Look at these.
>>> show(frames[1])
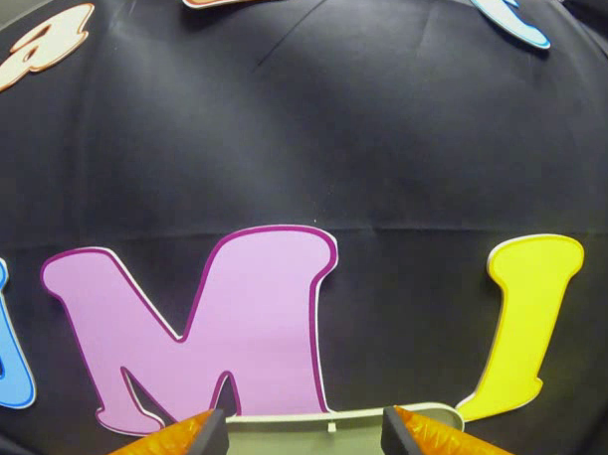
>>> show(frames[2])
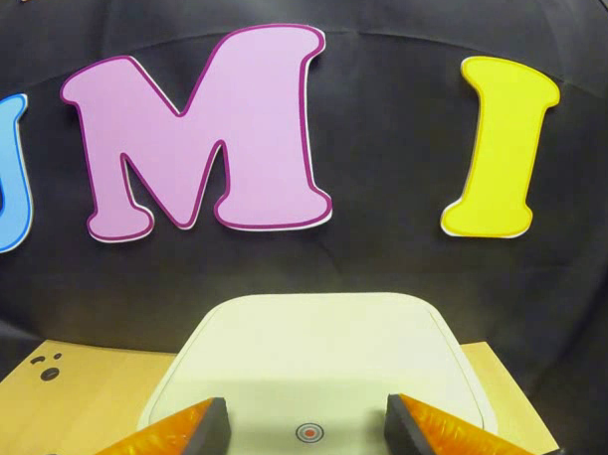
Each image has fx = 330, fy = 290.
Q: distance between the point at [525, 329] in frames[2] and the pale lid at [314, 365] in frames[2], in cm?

Just about 54.4 centimetres.

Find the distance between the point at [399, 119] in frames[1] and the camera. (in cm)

Depth: 29.6 centimetres.

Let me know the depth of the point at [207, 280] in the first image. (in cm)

29.0 centimetres or so.

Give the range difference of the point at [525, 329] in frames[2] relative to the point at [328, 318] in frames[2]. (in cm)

Roughly 24.6 centimetres farther from the camera.

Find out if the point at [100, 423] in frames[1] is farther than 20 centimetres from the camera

yes

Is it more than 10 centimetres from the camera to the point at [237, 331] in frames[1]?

yes

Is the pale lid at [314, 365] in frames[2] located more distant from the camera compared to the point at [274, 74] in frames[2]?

no

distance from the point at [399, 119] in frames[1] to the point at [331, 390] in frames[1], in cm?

32.9 centimetres or so.

